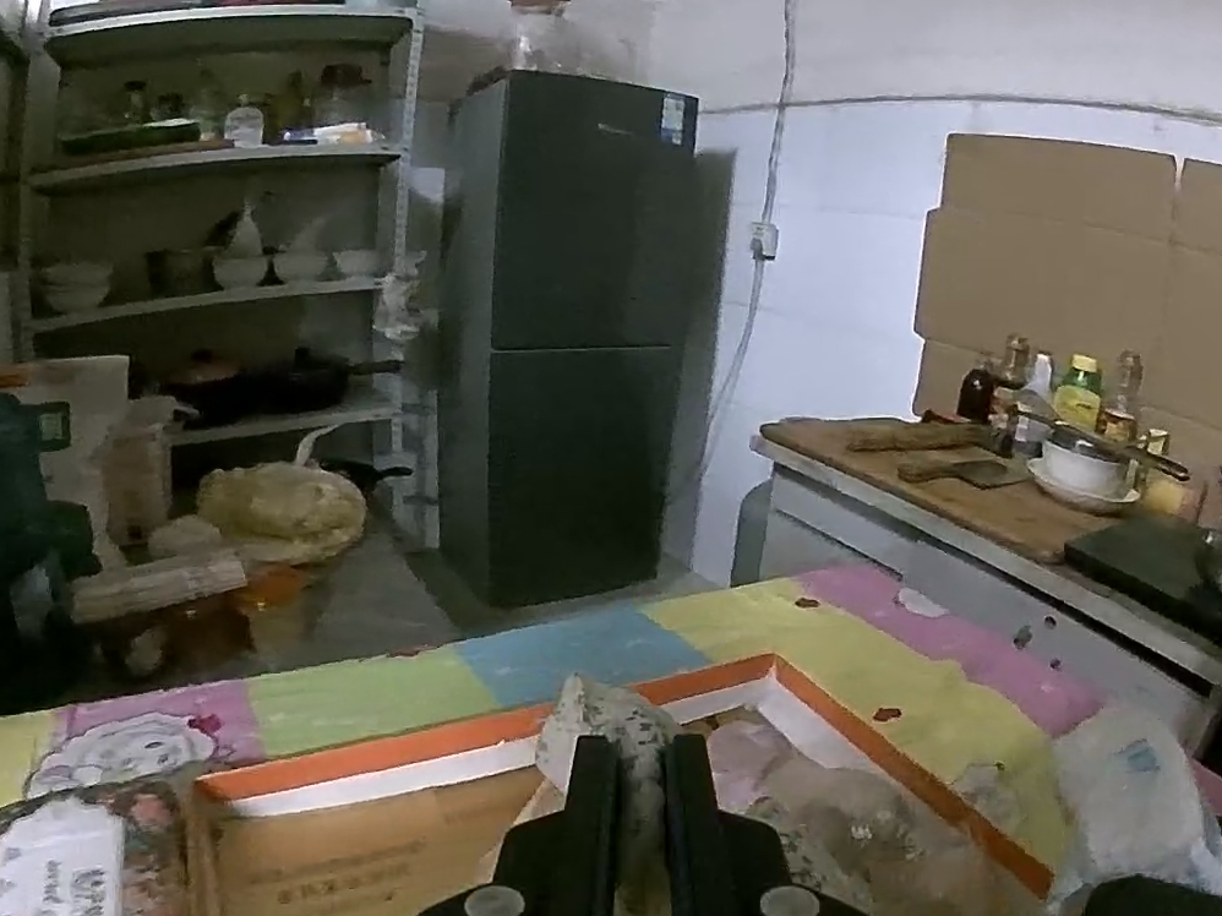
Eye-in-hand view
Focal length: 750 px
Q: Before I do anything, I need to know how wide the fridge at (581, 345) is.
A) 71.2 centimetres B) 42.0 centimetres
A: A) 71.2 centimetres
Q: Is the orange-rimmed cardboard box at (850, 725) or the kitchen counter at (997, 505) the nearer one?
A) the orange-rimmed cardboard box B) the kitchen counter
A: A) the orange-rimmed cardboard box
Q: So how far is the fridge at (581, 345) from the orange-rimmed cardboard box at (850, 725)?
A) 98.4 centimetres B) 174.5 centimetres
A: B) 174.5 centimetres
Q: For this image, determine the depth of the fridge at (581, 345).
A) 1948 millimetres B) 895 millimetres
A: A) 1948 millimetres
